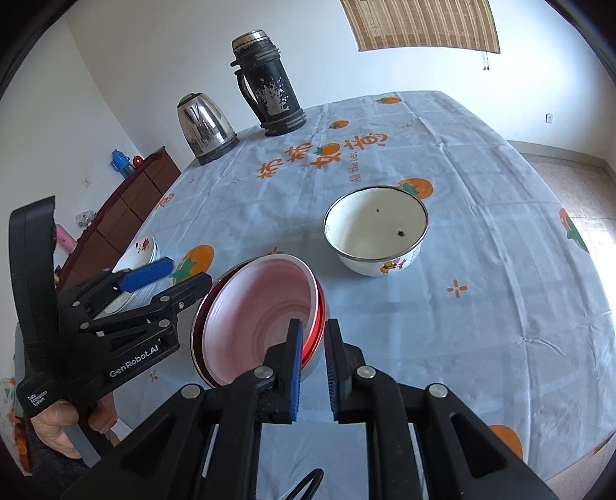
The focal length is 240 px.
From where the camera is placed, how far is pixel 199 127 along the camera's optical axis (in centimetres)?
59.5

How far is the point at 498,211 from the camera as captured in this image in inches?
9.03

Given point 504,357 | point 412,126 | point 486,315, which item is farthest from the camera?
point 412,126

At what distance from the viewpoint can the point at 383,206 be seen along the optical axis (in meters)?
0.262

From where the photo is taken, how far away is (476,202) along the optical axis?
25.1 cm

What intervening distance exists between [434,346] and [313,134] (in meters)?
0.538

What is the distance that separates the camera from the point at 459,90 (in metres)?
1.181

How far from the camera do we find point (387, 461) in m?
0.041

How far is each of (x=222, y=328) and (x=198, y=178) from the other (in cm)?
57.5

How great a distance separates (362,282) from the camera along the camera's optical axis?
24.0cm

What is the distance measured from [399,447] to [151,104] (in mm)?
2798

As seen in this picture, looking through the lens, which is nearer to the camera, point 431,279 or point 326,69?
point 431,279

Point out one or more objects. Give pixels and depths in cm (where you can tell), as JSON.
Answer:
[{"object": "dark red bowl", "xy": [319, 323]}, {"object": "pink bowl", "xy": [261, 300], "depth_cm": 22.0}, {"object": "white enamel bowl", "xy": [375, 231], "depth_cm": 27.3}]

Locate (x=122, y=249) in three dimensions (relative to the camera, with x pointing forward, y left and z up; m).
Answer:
(1.628, 1.693, 0.142)

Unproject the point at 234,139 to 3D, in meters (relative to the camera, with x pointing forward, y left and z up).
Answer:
(0.686, 0.255, 0.423)

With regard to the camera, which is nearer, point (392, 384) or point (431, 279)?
point (392, 384)

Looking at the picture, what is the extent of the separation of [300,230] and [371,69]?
1.751 meters

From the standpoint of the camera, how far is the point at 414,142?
0.377m
